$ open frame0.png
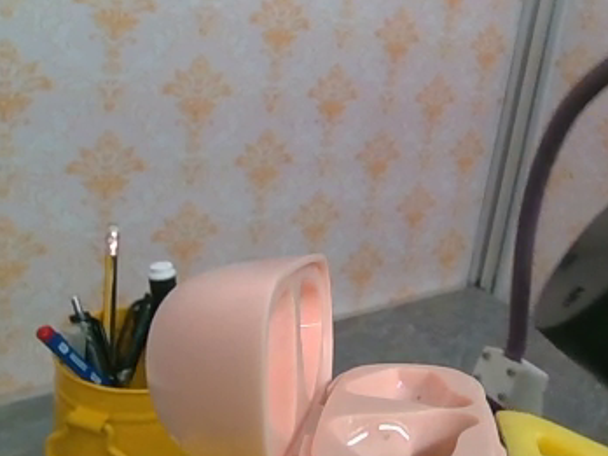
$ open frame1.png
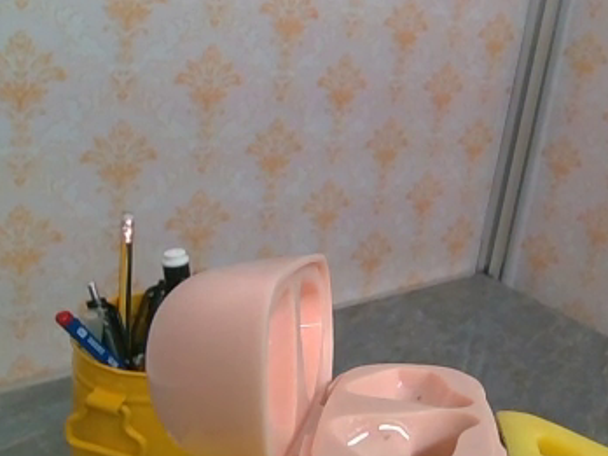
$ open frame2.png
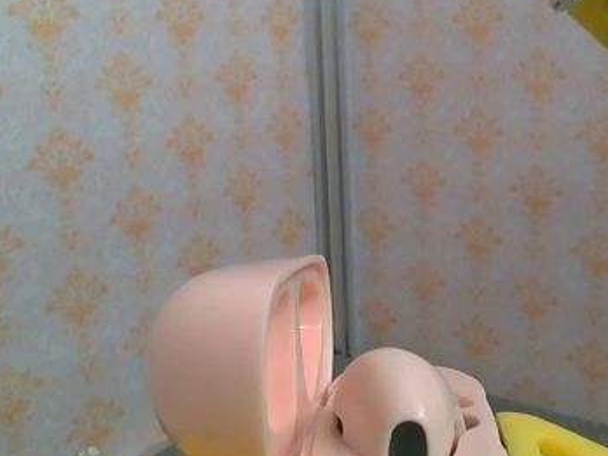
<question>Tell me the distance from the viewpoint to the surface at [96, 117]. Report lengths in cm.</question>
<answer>about 63.8 cm</answer>
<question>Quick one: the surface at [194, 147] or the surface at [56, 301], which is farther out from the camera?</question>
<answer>the surface at [194, 147]</answer>
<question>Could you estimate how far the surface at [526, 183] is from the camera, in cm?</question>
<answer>about 72.3 cm</answer>
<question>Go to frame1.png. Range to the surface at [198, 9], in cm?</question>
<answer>about 55.2 cm</answer>
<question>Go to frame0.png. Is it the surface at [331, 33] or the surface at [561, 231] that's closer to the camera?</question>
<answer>the surface at [331, 33]</answer>
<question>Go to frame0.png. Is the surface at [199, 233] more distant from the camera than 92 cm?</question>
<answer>nope</answer>
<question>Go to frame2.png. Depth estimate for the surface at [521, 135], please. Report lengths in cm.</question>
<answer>about 71.6 cm</answer>
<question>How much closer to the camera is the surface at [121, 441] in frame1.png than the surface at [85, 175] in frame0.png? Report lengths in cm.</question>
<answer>17.2 cm</answer>
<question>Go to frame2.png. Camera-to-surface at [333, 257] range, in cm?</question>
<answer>about 88.6 cm</answer>
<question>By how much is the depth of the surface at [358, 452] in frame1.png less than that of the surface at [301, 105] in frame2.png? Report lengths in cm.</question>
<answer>77.6 cm</answer>
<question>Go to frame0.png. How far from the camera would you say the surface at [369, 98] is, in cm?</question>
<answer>about 68.4 cm</answer>
